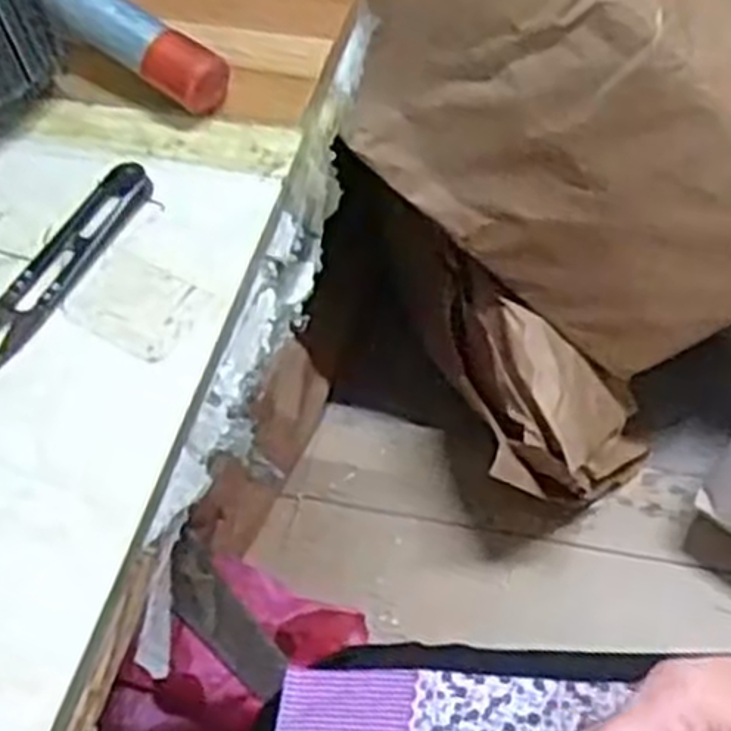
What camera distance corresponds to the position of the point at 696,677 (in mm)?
321

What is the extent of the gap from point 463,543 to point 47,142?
0.693 meters

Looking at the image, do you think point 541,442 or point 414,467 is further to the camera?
point 414,467

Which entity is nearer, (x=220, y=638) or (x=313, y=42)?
(x=313, y=42)

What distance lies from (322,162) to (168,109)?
6.9 centimetres

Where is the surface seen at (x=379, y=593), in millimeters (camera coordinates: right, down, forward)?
(14, 216, 1041)

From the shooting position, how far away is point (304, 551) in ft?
3.523

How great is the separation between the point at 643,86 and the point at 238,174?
0.417 meters

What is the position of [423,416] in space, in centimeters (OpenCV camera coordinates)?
(6.3, 5.4, 116.1)

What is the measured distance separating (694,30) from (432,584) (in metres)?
0.558

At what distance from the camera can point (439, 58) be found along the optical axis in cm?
77.0

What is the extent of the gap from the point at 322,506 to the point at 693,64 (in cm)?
57.1

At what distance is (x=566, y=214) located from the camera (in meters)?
0.832

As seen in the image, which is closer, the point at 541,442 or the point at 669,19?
the point at 669,19

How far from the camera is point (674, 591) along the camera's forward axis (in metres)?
1.010

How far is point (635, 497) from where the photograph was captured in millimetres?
1069

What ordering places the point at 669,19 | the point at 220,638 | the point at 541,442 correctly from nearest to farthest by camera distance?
the point at 220,638
the point at 669,19
the point at 541,442

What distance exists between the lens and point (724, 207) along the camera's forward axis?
2.654 ft

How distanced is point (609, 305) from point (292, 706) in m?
0.509

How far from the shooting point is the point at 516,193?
831 millimetres

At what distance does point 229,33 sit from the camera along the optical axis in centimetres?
48.4

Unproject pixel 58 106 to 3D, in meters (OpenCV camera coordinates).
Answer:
(-0.132, -0.112, 0.476)

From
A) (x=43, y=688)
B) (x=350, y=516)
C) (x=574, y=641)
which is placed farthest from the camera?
(x=350, y=516)
